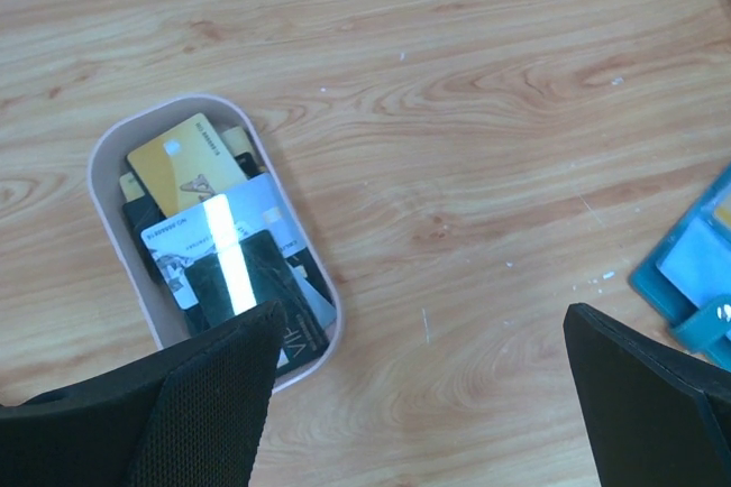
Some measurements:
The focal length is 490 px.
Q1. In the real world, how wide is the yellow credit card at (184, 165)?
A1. 5.4 cm.

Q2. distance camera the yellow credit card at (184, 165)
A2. 30.5 cm.

